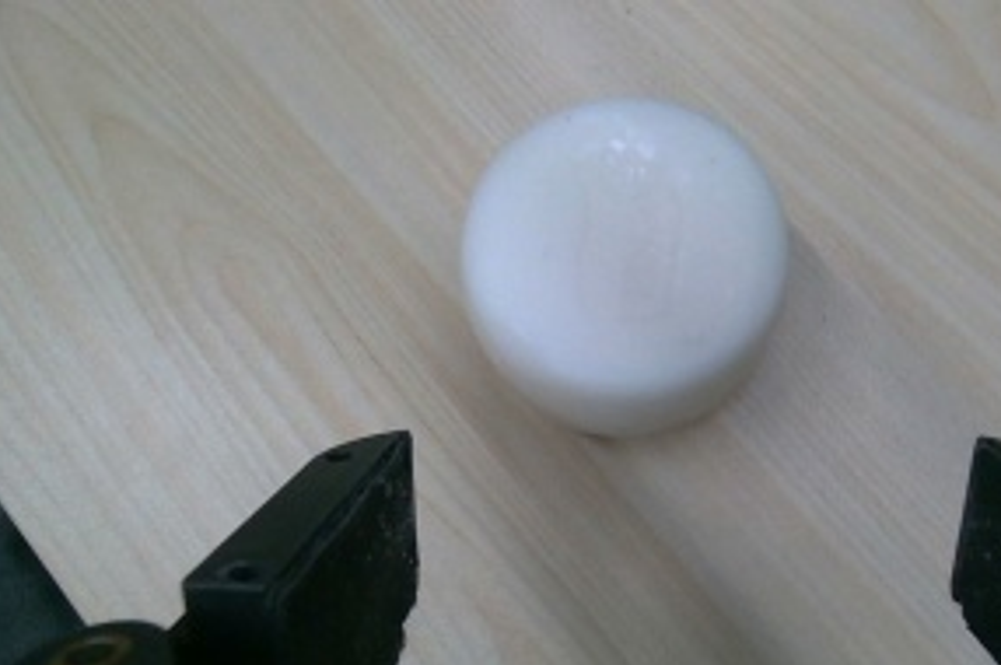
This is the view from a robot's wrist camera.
Q: How wide does the hand have to open to take the white ball, in cm?
A: 6.1
Q: Where along the depth axis is the white ball, counting from the camera, in cm?
A: 14.3
